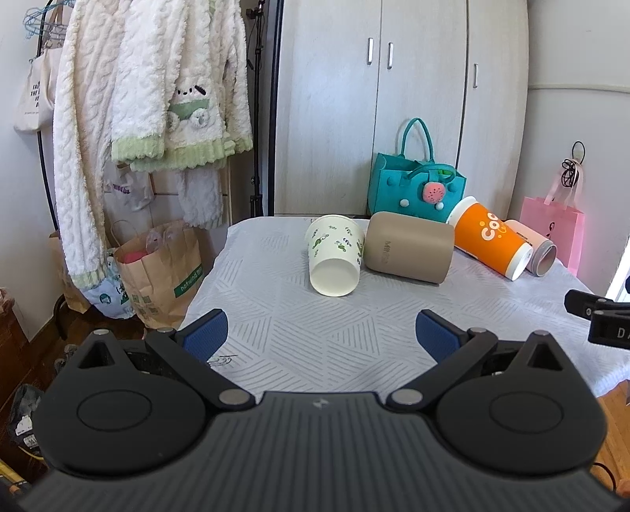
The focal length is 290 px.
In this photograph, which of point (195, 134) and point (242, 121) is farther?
point (242, 121)

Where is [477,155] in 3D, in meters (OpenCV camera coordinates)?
(0.623, -0.342, 1.003)

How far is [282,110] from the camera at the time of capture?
88.0 centimetres

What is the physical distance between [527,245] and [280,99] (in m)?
0.816

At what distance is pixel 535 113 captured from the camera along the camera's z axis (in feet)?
2.960

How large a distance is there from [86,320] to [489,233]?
1.485m

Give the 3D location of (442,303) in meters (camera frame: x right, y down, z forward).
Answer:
(0.142, 0.070, 0.311)

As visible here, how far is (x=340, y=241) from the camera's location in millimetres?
312

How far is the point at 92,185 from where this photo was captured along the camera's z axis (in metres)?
0.608

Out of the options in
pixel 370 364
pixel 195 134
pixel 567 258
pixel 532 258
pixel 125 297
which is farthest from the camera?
pixel 125 297

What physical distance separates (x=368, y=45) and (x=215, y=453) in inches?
41.13

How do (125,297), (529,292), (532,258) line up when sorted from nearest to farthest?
(529,292) < (532,258) < (125,297)

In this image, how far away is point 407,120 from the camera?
92.7 centimetres

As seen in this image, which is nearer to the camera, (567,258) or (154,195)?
(567,258)

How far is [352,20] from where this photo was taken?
0.762 metres

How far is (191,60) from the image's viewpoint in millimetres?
518

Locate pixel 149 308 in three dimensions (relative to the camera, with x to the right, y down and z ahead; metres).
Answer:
(-0.557, 0.216, 0.839)

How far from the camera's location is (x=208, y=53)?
54.5 cm

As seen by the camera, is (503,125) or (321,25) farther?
(503,125)

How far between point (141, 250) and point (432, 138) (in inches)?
43.61

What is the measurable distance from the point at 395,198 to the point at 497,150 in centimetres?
58.6

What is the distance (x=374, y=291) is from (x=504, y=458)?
294 millimetres

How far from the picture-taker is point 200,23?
0.492 m
